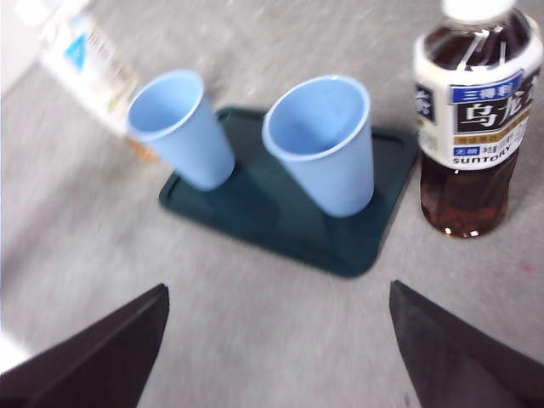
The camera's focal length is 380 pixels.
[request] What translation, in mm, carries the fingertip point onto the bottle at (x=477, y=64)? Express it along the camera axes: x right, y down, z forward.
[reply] (92, -95, 58)
